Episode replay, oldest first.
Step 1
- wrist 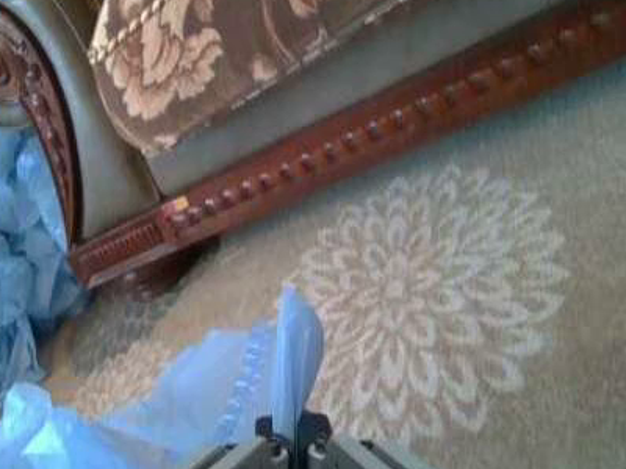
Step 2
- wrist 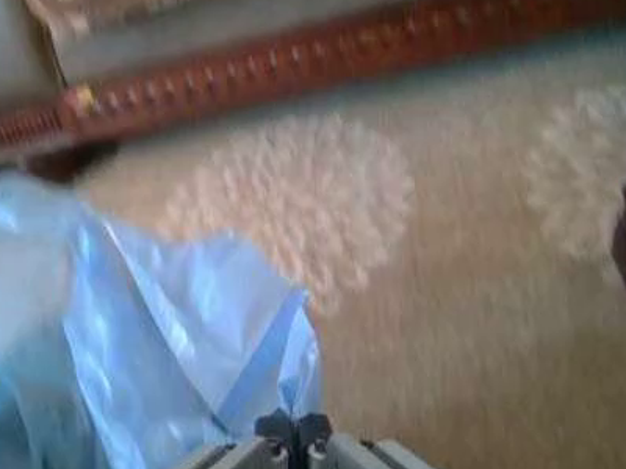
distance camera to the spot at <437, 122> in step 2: 92cm
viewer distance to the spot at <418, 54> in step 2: 88cm
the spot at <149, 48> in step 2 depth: 90cm
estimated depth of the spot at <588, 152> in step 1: 77cm
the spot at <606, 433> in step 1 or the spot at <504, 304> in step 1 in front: the spot at <606, 433> in step 1
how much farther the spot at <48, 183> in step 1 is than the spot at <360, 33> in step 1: 44cm
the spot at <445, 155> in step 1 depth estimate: 92cm
